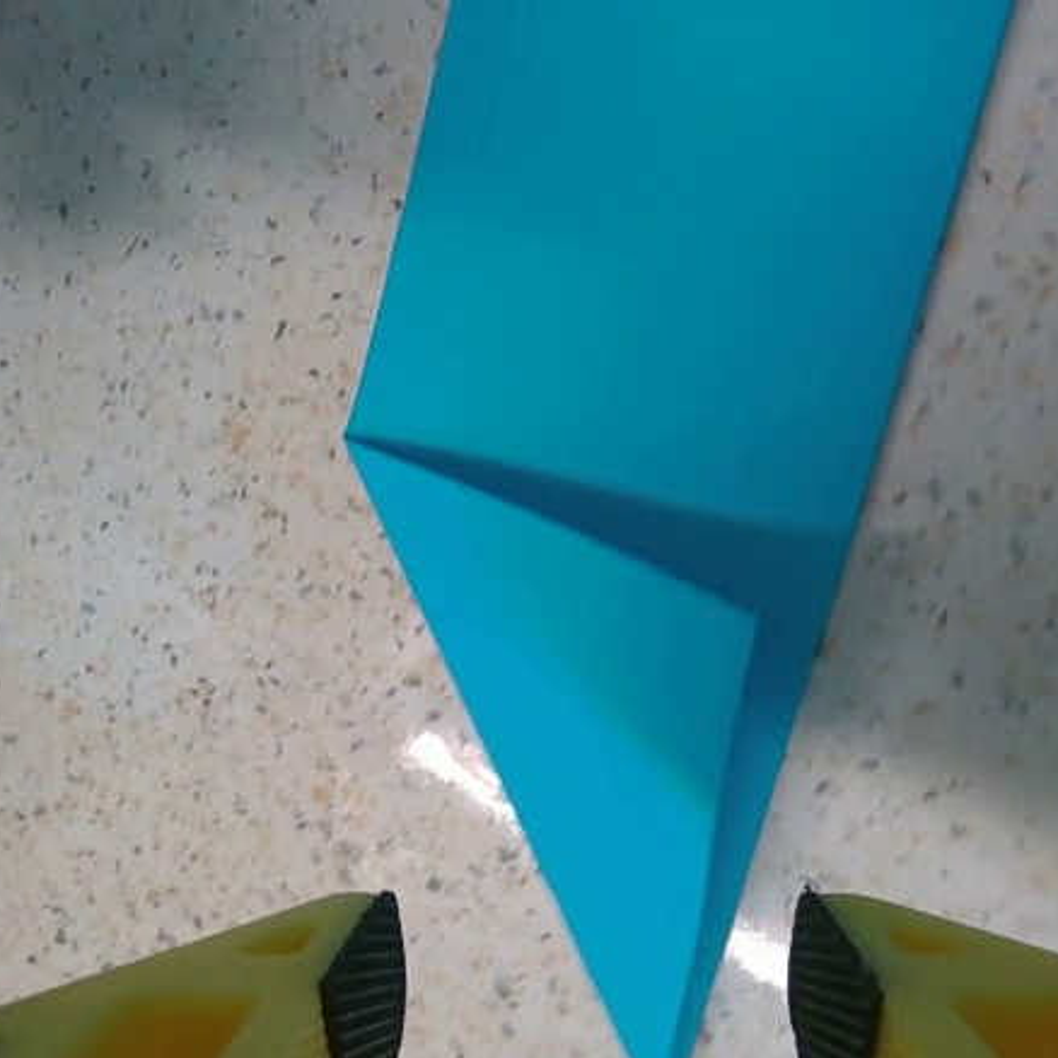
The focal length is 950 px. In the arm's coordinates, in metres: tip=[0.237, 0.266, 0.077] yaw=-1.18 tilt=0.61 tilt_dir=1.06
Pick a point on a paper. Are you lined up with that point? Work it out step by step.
Paper: at (679, 211)
Spot straight below the gripper: (759, 801)
Offset right in the image ≈ -0.013 m
Offset up in the image ≈ 0.098 m
Image right, in the arm's axes = (cos(yaw), sin(yaw)) = (cos(-1.18), sin(-1.18)) = (0.381, -0.925)
Image up, in the arm's axes = (-sin(yaw), cos(yaw)) = (0.925, 0.381)
Move = offset right × image right + offset up × image up = -0.013 × (0.381, -0.925) + 0.098 × (0.925, 0.381) = (0.086, 0.049) m
Goal = tip + move = (0.237, 0.266) + (0.086, 0.049) = (0.323, 0.315) m
Length of the move = √(0.086² + 0.049²) = 0.099 m
Lined up (within 0.02 m)? 0.099 ≥ 0.02, so no
